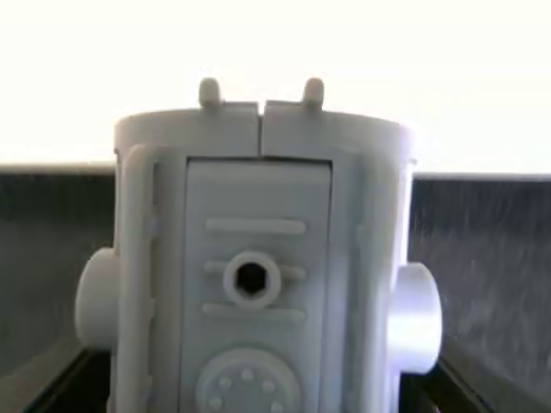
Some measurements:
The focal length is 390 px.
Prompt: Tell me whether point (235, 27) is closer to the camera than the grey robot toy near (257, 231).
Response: no

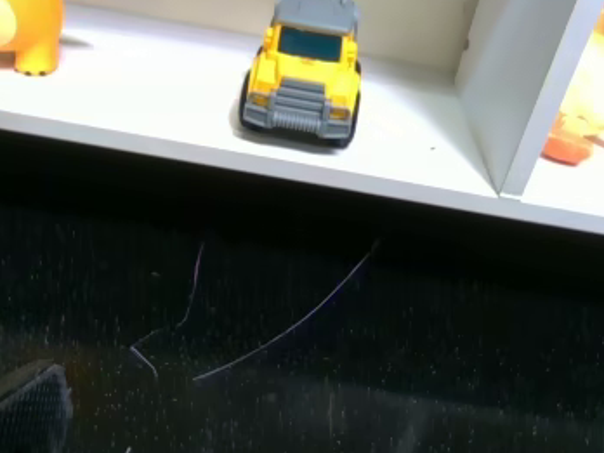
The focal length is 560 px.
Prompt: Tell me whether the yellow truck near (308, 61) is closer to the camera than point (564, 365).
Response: yes

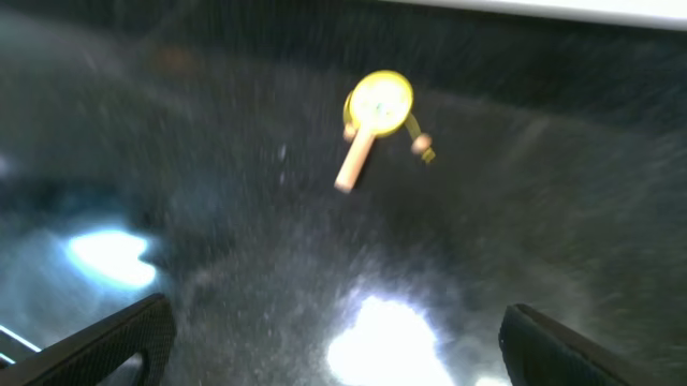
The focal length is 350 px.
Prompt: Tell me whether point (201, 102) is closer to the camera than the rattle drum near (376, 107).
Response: no

